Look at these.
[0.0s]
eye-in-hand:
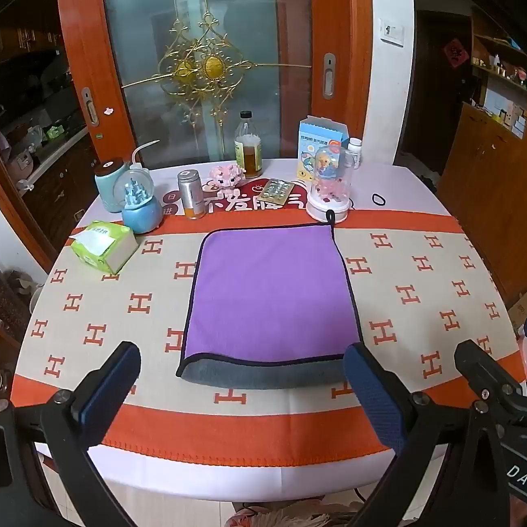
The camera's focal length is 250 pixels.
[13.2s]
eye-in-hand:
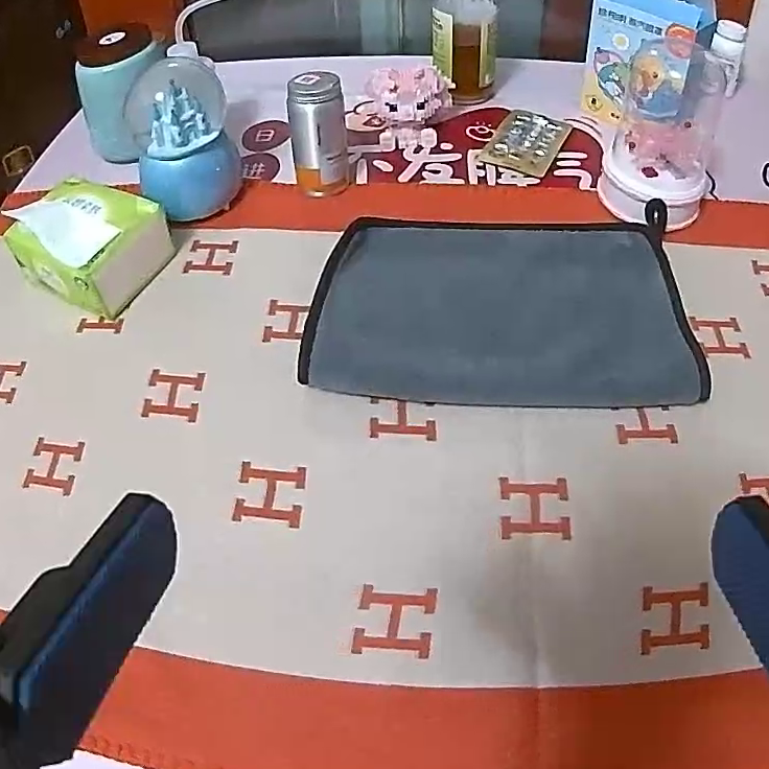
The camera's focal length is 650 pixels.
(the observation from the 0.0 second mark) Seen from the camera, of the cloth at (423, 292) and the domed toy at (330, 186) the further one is the domed toy.
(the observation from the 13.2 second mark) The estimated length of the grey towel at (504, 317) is 11.7 in.
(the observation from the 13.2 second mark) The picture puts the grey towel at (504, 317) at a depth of 19.4 in.
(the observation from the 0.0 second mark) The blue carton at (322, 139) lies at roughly 21.6 in from the camera.
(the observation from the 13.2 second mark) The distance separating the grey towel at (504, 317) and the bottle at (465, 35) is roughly 13.7 in.
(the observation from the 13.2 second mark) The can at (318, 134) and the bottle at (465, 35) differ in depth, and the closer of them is the can.
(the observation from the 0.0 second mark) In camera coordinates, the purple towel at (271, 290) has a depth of 17.3 in.
